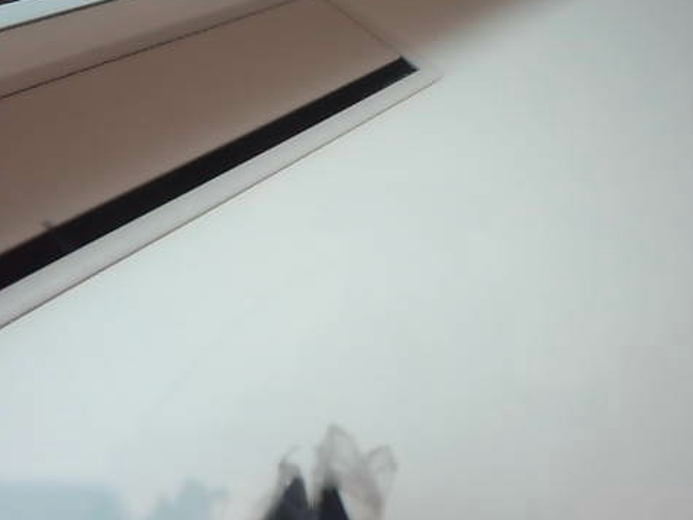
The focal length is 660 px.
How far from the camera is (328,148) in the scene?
1.155ft

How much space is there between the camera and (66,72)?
0.332m

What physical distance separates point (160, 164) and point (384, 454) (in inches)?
6.51

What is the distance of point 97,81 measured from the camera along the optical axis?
333 mm

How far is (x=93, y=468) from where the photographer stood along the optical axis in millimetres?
221

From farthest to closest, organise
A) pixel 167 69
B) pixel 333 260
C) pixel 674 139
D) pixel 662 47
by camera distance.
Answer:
pixel 662 47
pixel 674 139
pixel 167 69
pixel 333 260

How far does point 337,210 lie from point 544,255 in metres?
0.113

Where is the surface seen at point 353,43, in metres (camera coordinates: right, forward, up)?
(0.005, 0.422, 0.139)

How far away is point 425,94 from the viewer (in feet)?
1.346

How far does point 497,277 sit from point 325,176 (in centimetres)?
10.0

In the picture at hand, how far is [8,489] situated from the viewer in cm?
21.1

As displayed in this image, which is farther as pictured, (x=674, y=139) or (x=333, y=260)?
(x=674, y=139)

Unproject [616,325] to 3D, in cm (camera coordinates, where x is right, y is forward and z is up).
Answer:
(13.4, 32.8, -3.3)

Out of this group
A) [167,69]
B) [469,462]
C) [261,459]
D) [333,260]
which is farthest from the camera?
[167,69]

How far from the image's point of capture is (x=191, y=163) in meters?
0.316

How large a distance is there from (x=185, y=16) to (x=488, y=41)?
0.705 ft

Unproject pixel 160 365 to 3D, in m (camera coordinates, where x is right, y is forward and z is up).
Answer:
(-0.068, 0.249, -0.039)

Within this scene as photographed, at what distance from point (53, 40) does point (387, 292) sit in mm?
214

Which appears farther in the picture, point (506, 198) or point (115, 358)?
point (506, 198)

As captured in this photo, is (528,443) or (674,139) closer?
(528,443)

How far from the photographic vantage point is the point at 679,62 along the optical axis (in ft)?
1.789

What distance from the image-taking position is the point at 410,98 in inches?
15.83

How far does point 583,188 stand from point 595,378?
13.7 cm
